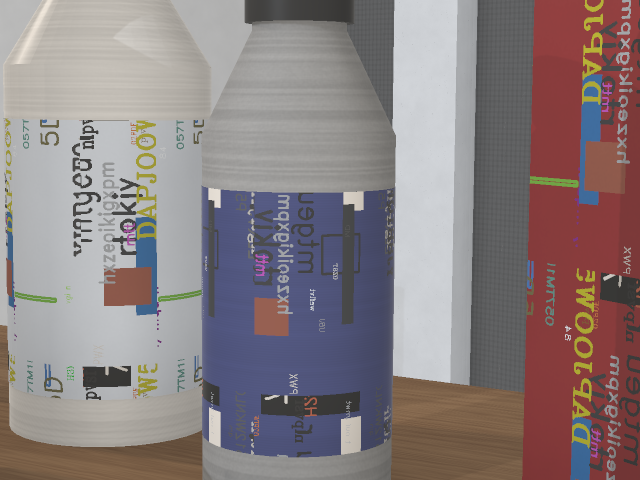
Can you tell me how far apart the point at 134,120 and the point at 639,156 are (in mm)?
158

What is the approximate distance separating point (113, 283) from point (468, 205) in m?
2.72

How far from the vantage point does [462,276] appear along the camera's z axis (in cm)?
308.0

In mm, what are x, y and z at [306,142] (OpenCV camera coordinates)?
(-3, -25, 333)

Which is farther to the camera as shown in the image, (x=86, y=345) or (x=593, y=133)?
(x=86, y=345)

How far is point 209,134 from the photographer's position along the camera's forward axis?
34.7cm

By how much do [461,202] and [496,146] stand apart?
0.15m

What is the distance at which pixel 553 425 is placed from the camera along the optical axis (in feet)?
1.13

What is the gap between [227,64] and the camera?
3286 millimetres

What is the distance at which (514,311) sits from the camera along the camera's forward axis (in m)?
3.05

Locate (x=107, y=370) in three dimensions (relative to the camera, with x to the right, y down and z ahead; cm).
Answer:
(-6.6, 4.0, 40.3)

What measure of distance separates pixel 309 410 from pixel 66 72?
132mm

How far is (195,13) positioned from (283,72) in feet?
9.57

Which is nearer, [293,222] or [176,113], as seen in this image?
[293,222]

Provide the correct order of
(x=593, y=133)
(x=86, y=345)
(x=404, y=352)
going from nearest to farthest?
(x=593, y=133) < (x=86, y=345) < (x=404, y=352)

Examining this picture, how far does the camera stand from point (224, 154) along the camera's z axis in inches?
13.42

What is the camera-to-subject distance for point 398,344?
10.227ft

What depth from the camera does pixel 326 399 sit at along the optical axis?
341 mm

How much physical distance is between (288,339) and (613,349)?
82 millimetres

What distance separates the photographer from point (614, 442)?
0.33 m

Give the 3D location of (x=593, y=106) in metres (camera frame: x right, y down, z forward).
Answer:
(0.069, -0.033, 0.326)

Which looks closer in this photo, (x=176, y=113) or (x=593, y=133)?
(x=593, y=133)

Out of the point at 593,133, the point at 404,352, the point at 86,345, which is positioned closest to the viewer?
the point at 593,133
